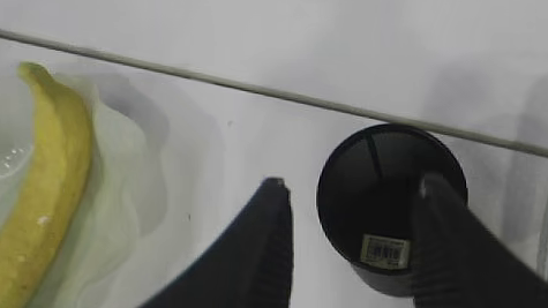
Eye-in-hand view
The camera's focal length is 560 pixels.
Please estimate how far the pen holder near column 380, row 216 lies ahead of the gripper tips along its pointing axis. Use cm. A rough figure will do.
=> Around 22 centimeters forward.
